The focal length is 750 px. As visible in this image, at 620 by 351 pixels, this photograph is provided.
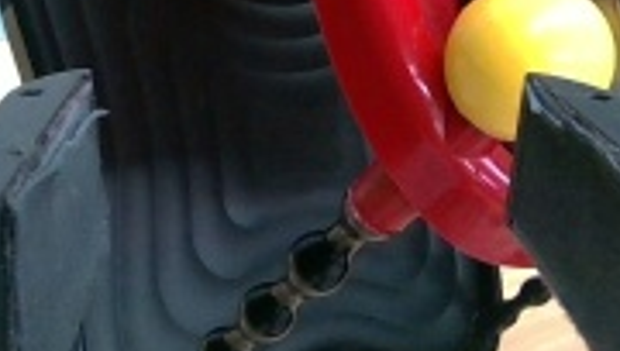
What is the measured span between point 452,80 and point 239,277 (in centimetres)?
23.3

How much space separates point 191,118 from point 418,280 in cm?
17.2

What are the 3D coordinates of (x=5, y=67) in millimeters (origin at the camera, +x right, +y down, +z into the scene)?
(-217, -77, 516)

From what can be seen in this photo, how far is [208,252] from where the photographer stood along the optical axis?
0.354 metres

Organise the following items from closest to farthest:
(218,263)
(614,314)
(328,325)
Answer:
(614,314) < (218,263) < (328,325)

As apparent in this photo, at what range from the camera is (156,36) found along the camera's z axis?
1.134 feet

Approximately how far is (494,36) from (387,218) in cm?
5.1

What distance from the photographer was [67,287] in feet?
0.292

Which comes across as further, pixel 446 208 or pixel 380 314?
pixel 380 314

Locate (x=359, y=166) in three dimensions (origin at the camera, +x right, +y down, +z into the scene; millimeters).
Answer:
(28, -5, 429)

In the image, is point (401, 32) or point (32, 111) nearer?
point (32, 111)

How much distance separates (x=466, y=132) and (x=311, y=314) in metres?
0.248

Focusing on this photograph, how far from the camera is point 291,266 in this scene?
0.198 m

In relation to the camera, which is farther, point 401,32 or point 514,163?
point 401,32

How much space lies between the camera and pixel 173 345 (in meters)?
0.339

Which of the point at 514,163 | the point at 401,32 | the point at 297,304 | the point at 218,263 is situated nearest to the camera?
the point at 514,163

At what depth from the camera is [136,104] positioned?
337 mm

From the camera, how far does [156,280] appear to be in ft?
1.106

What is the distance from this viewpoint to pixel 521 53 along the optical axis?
0.138 m

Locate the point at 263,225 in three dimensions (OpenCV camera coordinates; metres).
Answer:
(-0.024, 0.025, 0.377)

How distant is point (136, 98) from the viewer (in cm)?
33.7

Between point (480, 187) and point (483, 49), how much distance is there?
3.3 centimetres

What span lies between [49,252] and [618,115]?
6.9 centimetres
